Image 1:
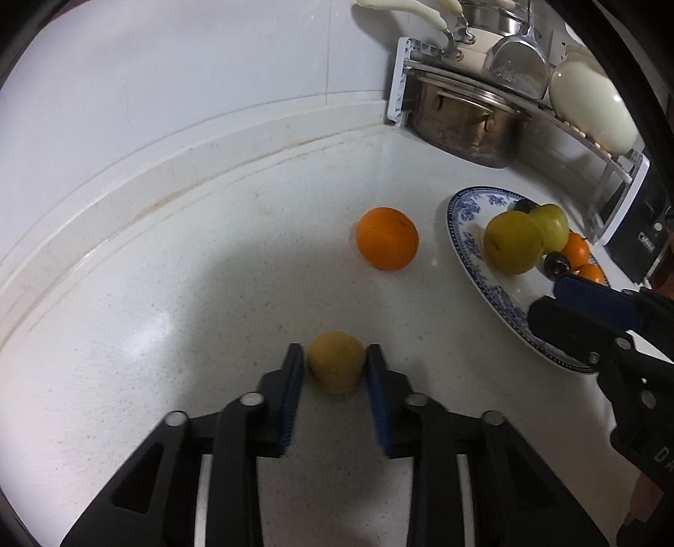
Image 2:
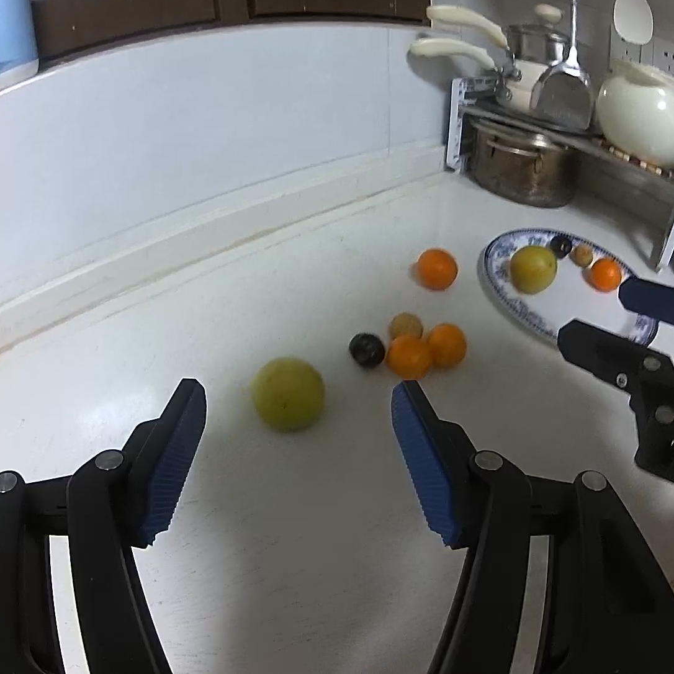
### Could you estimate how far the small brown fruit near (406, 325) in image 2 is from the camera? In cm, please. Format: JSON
{"estimate_cm": 28.8}

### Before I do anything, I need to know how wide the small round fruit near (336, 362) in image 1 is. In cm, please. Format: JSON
{"estimate_cm": 2.4}

